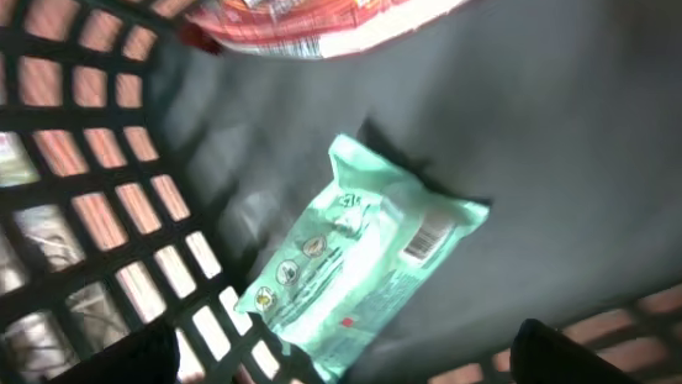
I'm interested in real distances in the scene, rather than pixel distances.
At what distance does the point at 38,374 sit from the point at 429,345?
177mm

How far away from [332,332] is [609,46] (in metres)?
0.191

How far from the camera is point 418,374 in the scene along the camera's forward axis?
0.216 metres

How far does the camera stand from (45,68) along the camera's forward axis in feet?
0.543

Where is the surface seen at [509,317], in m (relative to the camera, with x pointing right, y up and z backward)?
(0.089, -0.067, -0.209)

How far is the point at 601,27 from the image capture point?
18.4cm

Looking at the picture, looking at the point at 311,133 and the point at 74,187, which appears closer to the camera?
the point at 74,187

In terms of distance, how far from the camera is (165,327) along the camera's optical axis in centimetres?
9.3

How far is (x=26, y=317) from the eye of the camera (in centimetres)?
13.2

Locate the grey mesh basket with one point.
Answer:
(69, 199)

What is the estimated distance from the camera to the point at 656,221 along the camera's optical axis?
0.189 meters

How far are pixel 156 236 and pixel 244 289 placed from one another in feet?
0.198

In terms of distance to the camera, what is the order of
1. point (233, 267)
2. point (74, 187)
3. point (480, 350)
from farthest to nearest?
point (233, 267) > point (480, 350) > point (74, 187)

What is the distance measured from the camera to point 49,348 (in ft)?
0.439

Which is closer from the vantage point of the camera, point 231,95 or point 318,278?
point 318,278

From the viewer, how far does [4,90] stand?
0.495ft

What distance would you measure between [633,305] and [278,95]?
205 millimetres

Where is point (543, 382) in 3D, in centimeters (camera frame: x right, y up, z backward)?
(4.1, -3.9, -8.0)
